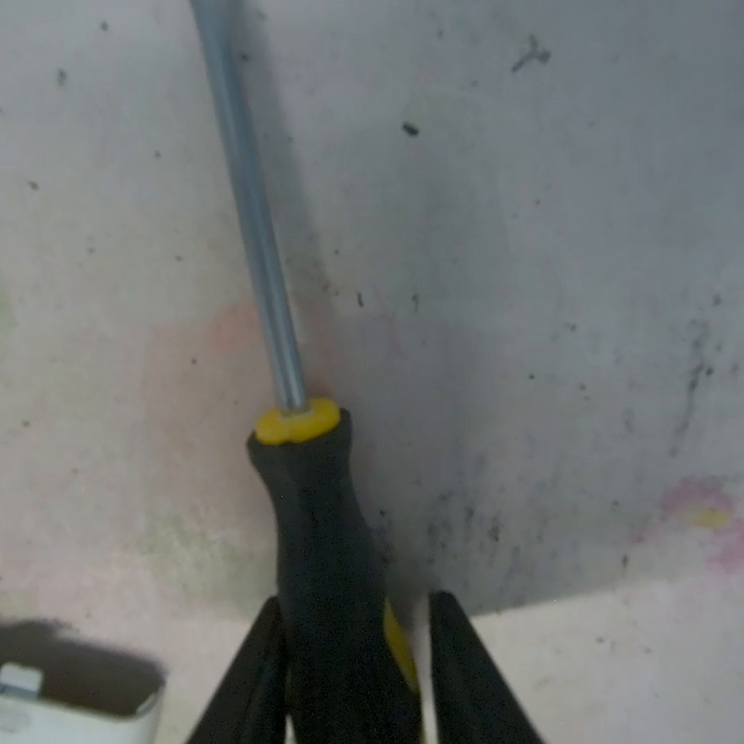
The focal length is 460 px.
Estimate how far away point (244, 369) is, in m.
0.084
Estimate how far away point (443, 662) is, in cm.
8.0
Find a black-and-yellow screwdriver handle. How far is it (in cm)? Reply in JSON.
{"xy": [351, 683], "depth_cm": 7.5}
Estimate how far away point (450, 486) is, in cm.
9.1
